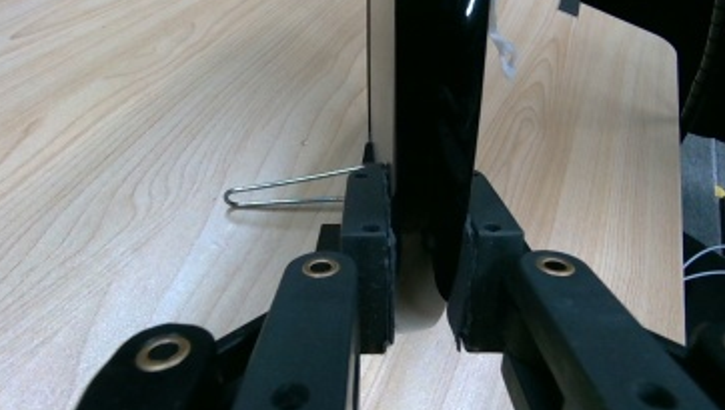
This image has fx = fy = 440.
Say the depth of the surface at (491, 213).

~9.0 cm

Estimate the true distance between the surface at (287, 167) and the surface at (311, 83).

~7.7 cm

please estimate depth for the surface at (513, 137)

~29.5 cm

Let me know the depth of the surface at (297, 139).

~25.9 cm

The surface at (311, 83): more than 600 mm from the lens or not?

no

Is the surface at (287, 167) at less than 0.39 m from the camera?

yes

